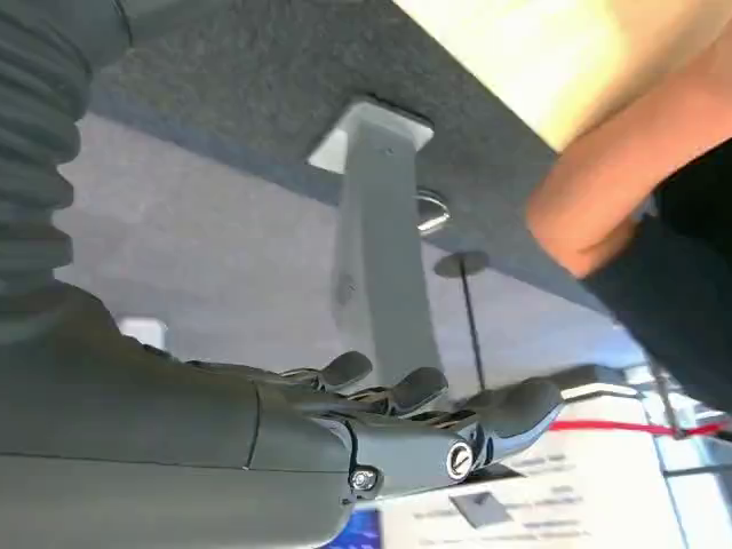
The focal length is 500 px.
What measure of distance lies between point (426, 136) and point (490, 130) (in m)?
0.218

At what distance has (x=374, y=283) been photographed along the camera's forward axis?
1.283 m

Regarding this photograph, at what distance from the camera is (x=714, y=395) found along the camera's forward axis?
1.745ft

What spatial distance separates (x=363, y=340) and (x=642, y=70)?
951 millimetres

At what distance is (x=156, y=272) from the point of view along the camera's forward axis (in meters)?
2.298

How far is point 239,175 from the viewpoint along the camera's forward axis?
1700mm

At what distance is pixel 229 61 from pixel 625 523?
5.189 metres

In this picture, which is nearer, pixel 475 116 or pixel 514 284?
pixel 475 116

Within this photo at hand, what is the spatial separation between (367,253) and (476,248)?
120.1 centimetres

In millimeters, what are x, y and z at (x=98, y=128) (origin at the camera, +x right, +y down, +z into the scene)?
(-749, -411, 1447)

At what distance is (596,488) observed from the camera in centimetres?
472.7

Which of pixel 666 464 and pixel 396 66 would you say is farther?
pixel 666 464

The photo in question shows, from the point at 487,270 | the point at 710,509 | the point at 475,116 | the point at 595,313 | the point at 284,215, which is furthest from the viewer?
the point at 710,509

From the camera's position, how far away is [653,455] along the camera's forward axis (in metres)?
4.786

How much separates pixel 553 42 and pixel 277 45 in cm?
101.9

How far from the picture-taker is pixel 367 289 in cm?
126.2

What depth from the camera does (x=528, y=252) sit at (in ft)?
8.091

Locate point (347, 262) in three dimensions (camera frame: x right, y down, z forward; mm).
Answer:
(-49, -33, 1373)

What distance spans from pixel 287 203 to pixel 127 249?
2.371 ft

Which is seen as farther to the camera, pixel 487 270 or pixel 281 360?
pixel 281 360

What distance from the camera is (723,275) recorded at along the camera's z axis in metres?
0.515

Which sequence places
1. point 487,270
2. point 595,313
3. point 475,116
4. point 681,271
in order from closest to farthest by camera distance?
point 681,271 → point 475,116 → point 487,270 → point 595,313

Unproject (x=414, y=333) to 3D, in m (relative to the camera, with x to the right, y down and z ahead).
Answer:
(0.130, 0.155, 1.295)
